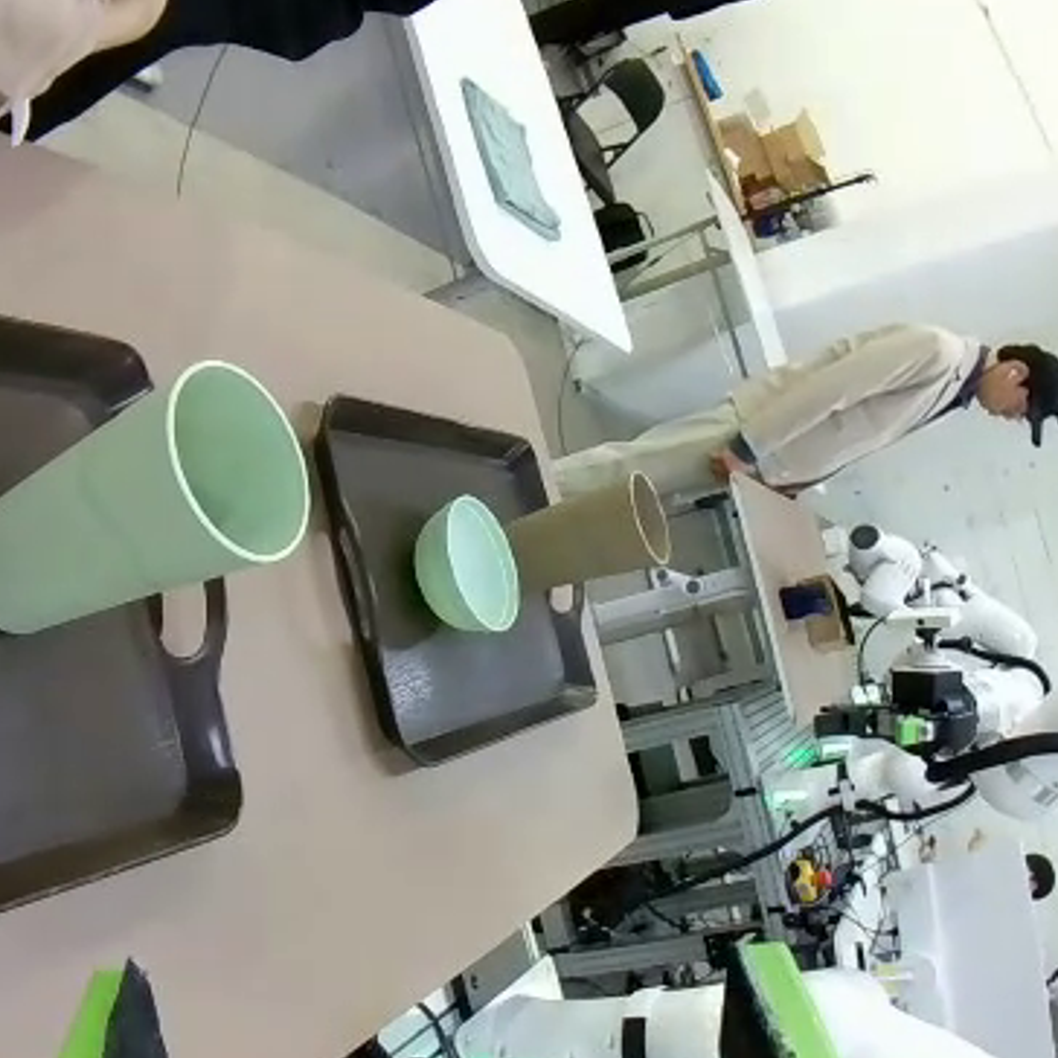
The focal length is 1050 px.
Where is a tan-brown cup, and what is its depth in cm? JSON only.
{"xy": [608, 530], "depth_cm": 89.4}
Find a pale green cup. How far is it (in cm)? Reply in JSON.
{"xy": [53, 539], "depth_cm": 41.7}
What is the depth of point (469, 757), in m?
0.872
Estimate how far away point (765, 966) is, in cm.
12.5
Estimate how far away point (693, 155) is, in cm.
369.5
